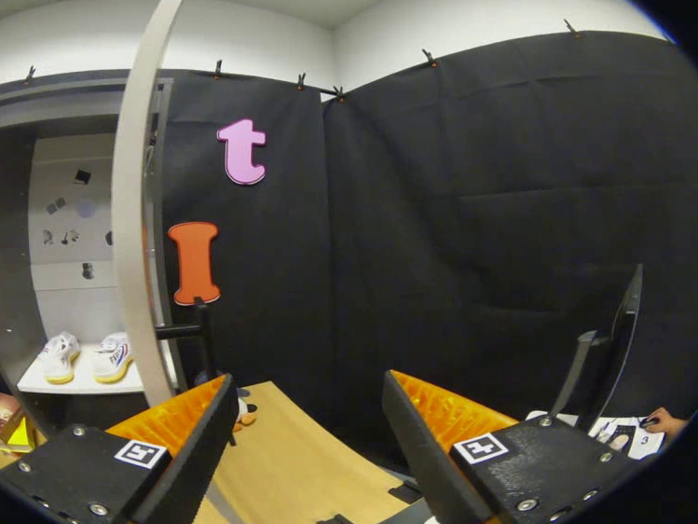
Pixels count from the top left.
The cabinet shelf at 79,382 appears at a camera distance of 35 cm.
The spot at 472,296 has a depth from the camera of 90 cm.
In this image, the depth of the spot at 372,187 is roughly 113 cm.
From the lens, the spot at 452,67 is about 83 cm away.
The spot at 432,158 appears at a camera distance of 94 cm.
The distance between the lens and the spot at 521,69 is 65 cm.
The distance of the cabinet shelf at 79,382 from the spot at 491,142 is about 123 cm.
